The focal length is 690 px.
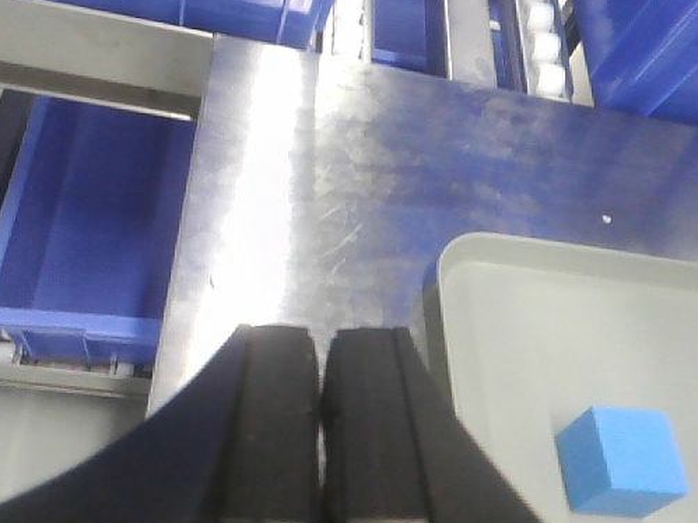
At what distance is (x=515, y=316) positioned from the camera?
372mm

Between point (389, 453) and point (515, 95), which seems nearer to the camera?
point (389, 453)

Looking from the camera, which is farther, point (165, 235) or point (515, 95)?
point (165, 235)

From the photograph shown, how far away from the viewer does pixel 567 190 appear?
44.7 centimetres

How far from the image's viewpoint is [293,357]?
4.32 inches

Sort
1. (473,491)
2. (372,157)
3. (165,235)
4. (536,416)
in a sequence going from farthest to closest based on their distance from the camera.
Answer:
(165,235), (372,157), (536,416), (473,491)

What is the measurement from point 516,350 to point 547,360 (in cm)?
1.6

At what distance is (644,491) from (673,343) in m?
0.117

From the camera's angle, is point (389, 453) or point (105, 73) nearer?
point (389, 453)

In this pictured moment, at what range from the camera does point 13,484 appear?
1022mm

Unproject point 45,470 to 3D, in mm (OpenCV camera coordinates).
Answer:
(-452, 311, 1041)

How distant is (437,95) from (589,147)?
10.8 centimetres

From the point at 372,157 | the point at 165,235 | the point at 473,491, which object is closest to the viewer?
the point at 473,491

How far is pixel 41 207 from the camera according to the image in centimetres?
90.7

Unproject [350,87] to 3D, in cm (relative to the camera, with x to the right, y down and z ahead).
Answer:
(0.1, -11.6, 45.4)

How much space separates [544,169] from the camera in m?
0.454

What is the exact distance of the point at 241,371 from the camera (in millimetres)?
102

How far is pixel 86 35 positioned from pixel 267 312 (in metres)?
0.258

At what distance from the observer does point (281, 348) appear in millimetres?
112

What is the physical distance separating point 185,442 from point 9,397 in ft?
3.758

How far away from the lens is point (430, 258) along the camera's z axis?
15.25 inches

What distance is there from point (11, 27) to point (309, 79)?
20.8 centimetres

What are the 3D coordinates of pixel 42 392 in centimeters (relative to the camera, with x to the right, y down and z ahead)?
(-48.7, 20.8, 110.3)
